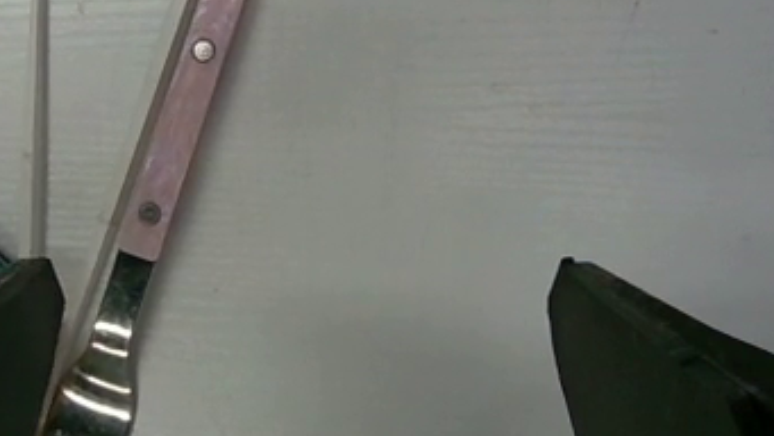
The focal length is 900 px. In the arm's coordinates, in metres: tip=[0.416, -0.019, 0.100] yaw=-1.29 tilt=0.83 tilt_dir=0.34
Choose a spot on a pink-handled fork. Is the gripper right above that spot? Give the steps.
Pink-handled fork: at (178, 119)
Where the gripper would land: (327, 220)
Gap right in the image ≈ -0.040 m
Gap up in the image ≈ 0.028 m
Image right, in the arm's axes = (cos(yaw), sin(yaw)) = (cos(-1.29), sin(-1.29)) = (0.277, -0.961)
Image up, in the arm's axes = (-sin(yaw), cos(yaw)) = (0.961, 0.277)
Move = gap right × image right + gap up × image up = -0.040 × (0.277, -0.961) + 0.028 × (0.961, 0.277) = (0.016, 0.046) m
Goal = tip + move = (0.416, -0.019) + (0.016, 0.046) = (0.432, 0.027) m
Length of the move = √(0.016² + 0.046²) = 0.049 m
Lined up (within 0.02 m)? 0.049 ≥ 0.02, so no
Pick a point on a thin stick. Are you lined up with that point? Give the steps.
Thin stick: at (37, 205)
Where the gripper would land: (327, 220)
Gap right in the image ≈ -0.081 m
Gap up in the image ≈ 0.005 m
Image right, in the arm's axes = (cos(yaw), sin(yaw)) = (cos(-1.29), sin(-1.29)) = (0.277, -0.961)
Image up, in the arm's axes = (-sin(yaw), cos(yaw)) = (0.961, 0.277)
Move = gap right × image right + gap up × image up = -0.081 × (0.277, -0.961) + 0.005 × (0.961, 0.277) = (-0.018, 0.079) m
Goal = tip + move = (0.416, -0.019) + (-0.018, 0.079) = (0.398, 0.060) m
Length of the move = √((-0.018)² + 0.079²) = 0.081 m
Lined up (within 0.02 m)? 0.081 ≥ 0.02, so no
